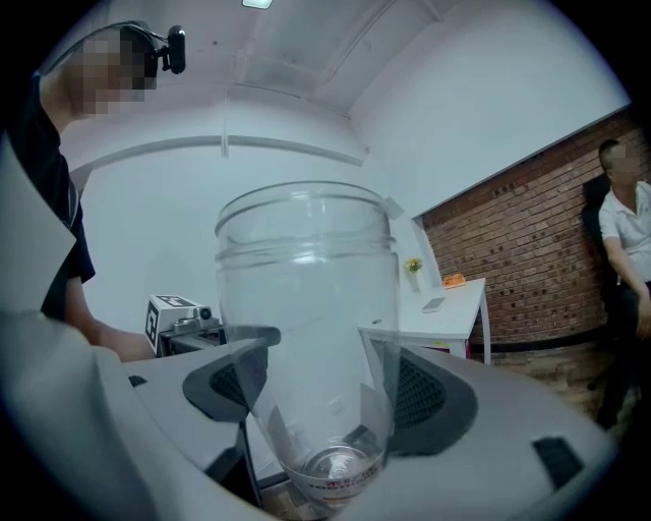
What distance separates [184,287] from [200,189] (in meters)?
0.503

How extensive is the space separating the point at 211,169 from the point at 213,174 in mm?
44

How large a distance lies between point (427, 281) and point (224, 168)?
1.669 m

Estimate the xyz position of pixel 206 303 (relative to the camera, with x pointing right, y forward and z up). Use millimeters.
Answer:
(-499, 536, -181)

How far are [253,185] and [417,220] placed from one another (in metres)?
1.406

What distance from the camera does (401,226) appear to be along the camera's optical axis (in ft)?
4.388

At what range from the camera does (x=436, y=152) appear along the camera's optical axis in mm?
950

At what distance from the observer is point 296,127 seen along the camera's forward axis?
104.6cm

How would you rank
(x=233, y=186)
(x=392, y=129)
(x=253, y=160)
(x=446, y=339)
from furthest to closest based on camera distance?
(x=392, y=129)
(x=253, y=160)
(x=233, y=186)
(x=446, y=339)

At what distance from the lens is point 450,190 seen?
0.956 metres

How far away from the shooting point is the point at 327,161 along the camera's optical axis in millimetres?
1185

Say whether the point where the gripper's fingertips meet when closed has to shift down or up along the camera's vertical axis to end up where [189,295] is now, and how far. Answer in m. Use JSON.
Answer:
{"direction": "down", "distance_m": 0.093}

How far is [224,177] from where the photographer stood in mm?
709

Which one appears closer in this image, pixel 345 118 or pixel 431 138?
pixel 431 138

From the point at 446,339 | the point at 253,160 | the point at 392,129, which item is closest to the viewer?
the point at 446,339

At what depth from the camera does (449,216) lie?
110.6 centimetres

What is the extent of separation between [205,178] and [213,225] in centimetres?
30.4

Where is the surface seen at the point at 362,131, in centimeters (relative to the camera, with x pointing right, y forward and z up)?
(42.9, 147.4, 152.3)

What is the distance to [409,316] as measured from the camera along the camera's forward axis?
744 millimetres

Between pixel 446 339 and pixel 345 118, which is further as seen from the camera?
pixel 345 118

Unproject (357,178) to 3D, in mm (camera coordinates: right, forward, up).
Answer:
(292, 1320, 768)

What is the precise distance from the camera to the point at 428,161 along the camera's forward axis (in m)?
1.029

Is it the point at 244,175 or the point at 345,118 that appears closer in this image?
the point at 244,175

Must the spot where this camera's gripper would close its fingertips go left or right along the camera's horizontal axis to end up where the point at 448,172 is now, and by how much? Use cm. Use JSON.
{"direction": "right", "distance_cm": 97.4}

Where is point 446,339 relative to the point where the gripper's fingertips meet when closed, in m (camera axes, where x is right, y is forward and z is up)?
(0.437, 0.327, -0.230)

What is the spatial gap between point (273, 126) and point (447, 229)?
1681 millimetres

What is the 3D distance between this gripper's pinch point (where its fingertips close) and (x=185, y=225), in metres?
0.822
